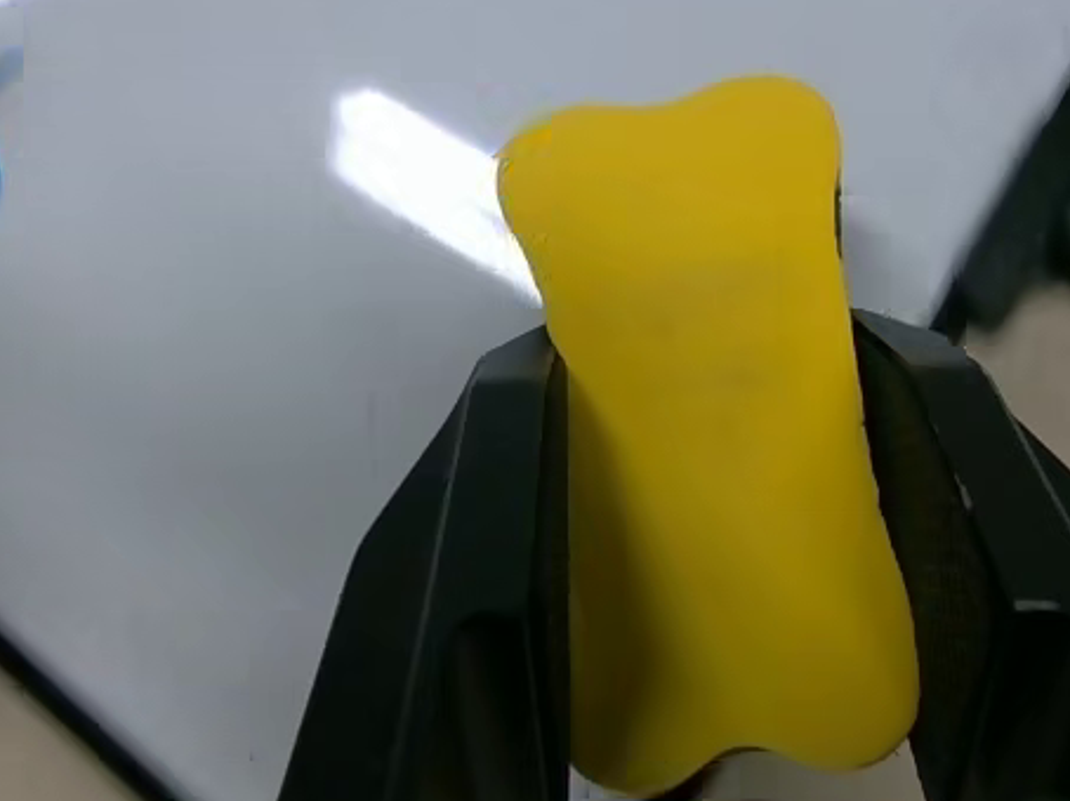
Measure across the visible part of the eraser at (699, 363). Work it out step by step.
Actual size ~ 6.3 cm
Opposite edges: (664, 104), (751, 746)
Apparent size = sqrt((751 - 664)**2 + (746 - 104)**2) = 648 px
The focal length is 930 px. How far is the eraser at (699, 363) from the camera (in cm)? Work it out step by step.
Distance from the camera = focal length * actual size / apparent size = 930 * 6.3 / 648 = 9.0 cm
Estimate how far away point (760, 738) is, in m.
0.080
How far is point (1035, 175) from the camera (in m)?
0.117
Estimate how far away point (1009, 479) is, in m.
0.069
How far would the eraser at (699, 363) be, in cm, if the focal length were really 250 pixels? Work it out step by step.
Distance from the camera = focal length * actual size / apparent size = 250 * 6.3 / 648 = 2.4 cm
